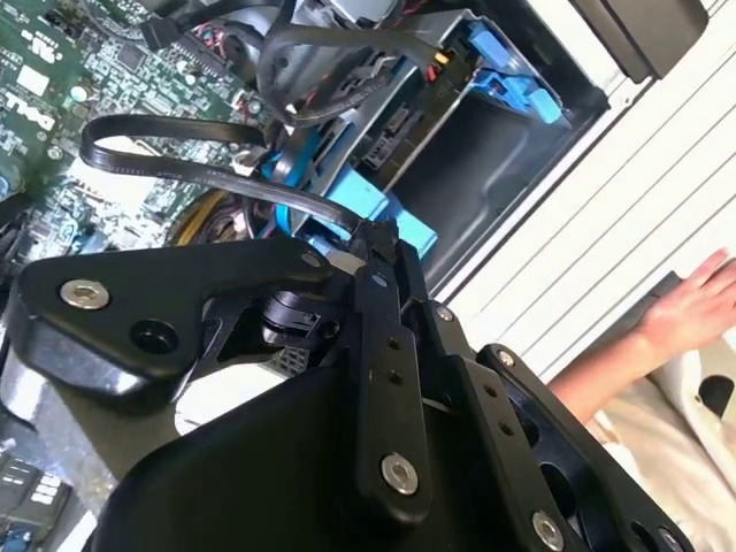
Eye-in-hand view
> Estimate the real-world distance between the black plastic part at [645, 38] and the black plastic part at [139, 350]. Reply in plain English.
Approximately 0.194 m.
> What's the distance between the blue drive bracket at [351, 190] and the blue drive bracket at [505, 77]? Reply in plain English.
~0.087 m
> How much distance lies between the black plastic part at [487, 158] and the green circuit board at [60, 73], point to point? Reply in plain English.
It comes to 0.251 m.
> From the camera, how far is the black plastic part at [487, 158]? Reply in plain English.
The camera is 0.240 m from the black plastic part at [487, 158].
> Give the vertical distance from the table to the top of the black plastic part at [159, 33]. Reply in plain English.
It reaches 0.041 m.
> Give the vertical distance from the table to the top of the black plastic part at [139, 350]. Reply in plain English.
It reaches 0.278 m.
